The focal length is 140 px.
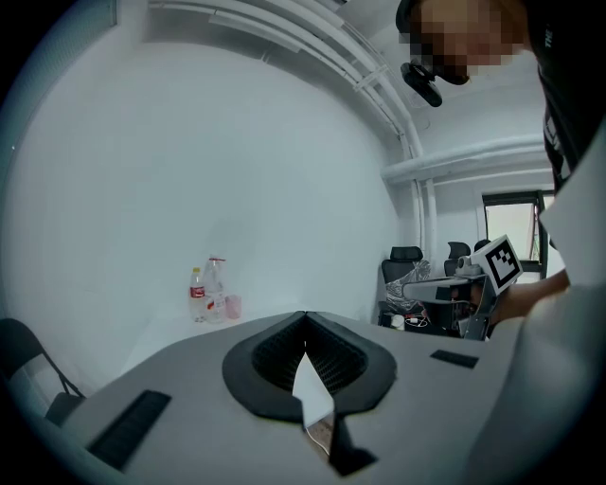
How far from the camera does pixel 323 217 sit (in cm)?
100.1

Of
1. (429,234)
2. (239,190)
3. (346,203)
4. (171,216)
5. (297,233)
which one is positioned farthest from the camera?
(429,234)

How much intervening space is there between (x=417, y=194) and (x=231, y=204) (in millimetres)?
2035

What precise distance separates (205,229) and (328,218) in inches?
30.72

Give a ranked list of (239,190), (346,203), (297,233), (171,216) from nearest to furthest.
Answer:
(171,216), (239,190), (297,233), (346,203)

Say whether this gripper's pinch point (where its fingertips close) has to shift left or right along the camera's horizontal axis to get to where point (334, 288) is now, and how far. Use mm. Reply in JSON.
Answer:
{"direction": "right", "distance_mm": 234}

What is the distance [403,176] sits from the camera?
1.478 metres

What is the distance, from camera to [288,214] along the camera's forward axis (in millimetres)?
839

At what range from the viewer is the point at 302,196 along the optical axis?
900mm

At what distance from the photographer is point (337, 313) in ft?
3.564

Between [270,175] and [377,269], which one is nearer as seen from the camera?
[270,175]

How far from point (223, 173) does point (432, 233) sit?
2.044m

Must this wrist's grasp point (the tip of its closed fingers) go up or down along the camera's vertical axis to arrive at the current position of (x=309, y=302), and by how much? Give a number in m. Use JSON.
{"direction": "down", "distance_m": 0.356}

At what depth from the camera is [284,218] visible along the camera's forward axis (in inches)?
32.47

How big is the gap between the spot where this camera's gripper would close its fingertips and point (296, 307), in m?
0.767

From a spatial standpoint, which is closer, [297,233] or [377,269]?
[297,233]

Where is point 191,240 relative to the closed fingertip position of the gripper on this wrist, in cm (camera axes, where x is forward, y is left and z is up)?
(43.6, 51.0, 6.3)

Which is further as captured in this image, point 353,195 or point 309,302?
point 353,195

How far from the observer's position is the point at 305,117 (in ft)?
3.036

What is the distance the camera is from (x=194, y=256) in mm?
552

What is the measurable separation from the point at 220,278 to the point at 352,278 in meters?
1.022

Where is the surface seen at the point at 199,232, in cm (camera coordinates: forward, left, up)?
(56.6, 47.5, 4.4)

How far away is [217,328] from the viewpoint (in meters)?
0.500

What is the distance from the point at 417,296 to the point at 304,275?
759mm

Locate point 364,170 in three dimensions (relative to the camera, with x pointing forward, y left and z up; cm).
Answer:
(135.9, -64.4, 77.0)

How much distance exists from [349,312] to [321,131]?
5.255ft

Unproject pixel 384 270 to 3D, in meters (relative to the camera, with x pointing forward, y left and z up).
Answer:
(1.380, -0.862, -0.300)
